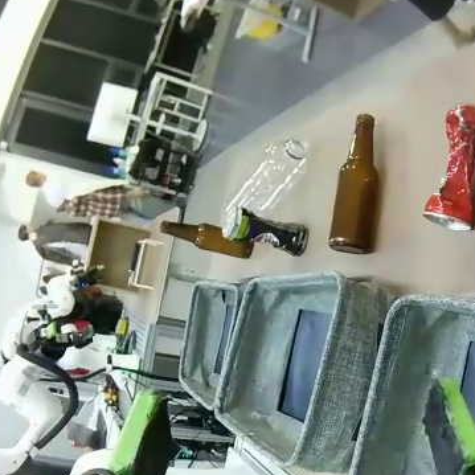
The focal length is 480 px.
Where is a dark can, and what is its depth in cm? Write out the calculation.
Pixel: (244, 225)
Edge pixels: (227, 221), (306, 241)
Size in the image = √((306 - 227)² + (241 - 221)²) = 81 px
Real size ≈ 13.5 cm
Distance from the camera = focal length · real size / size in the image = 480 · 13.5 / 81 = 80.0 cm
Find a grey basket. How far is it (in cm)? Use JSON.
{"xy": [431, 331], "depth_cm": 45.7}
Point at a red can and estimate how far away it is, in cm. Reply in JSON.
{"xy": [470, 125], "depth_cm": 44.9}
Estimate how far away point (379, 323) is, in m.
0.515
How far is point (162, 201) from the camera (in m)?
4.924
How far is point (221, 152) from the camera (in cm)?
445.6
